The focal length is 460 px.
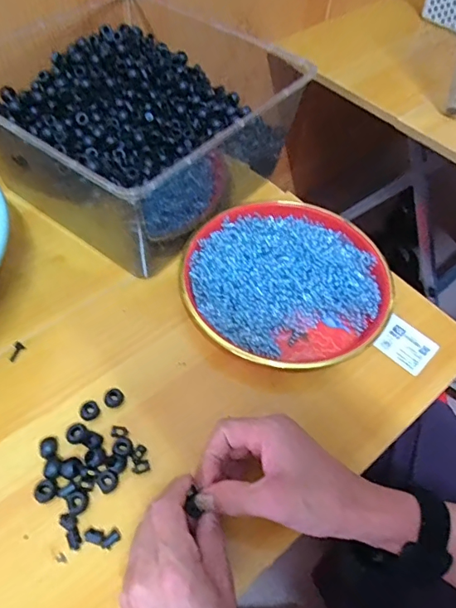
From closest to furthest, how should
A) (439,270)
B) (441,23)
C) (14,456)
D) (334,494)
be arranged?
(334,494), (14,456), (441,23), (439,270)

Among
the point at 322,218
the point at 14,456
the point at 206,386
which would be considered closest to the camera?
the point at 14,456

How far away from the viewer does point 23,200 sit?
53.6cm

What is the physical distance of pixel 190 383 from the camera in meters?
0.44

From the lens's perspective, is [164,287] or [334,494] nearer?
[334,494]

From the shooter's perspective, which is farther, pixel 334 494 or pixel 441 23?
pixel 441 23

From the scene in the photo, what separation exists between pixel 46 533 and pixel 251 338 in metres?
0.23

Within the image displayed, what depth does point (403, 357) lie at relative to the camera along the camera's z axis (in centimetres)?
46.2

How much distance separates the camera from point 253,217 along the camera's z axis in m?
0.52

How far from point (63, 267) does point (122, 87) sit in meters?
0.22

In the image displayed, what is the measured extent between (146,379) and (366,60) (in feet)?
2.23

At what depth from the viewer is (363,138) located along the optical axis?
0.92 m

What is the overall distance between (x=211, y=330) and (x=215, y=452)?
127 millimetres

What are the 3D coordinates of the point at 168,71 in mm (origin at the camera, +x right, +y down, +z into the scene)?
(-72, -283, 561)

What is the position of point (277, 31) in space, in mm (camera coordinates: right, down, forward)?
(83, -458, 776)

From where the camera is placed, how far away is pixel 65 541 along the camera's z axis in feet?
1.15

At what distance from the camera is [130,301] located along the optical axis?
47.5cm

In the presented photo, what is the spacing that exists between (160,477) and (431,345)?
295 mm

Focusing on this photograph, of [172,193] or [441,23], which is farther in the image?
[441,23]

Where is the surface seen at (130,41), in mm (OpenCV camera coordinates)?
(-117, -314, 552)

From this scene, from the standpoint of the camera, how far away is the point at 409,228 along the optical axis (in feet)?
3.57

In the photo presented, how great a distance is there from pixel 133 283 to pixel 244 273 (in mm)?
118

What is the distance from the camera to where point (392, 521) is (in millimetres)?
315
